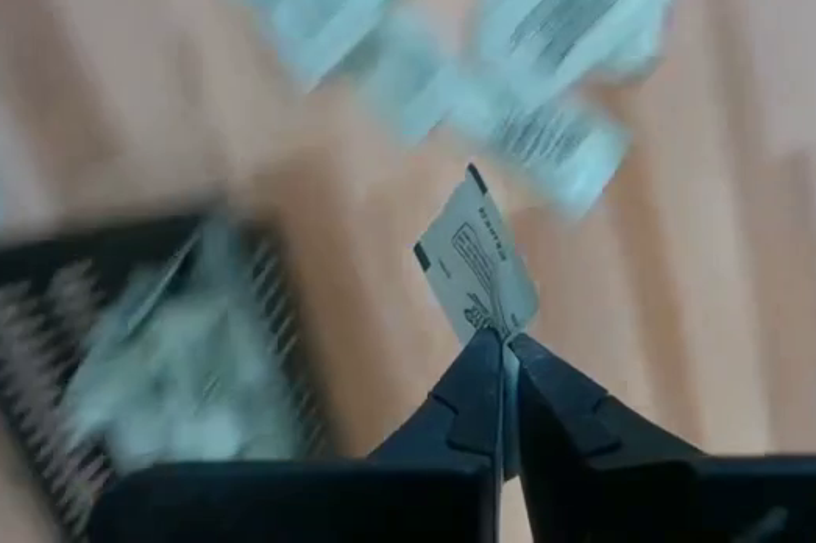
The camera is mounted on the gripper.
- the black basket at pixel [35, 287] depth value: 174 millimetres
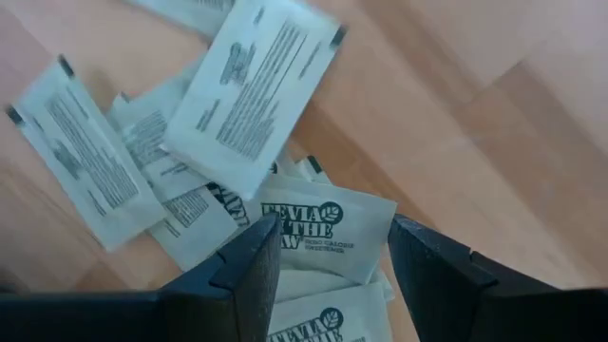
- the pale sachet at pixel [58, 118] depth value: 112 millimetres
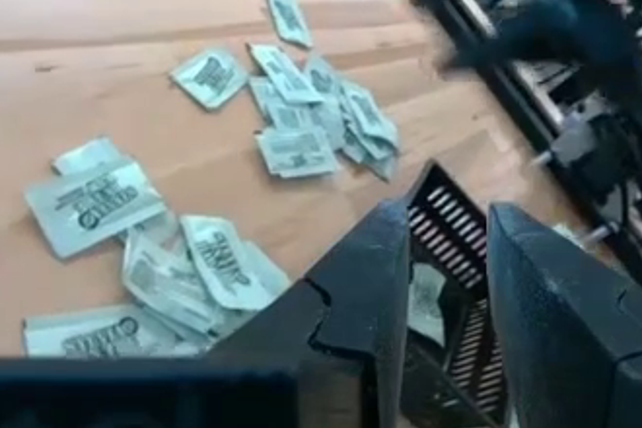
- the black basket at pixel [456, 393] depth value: 323 millimetres
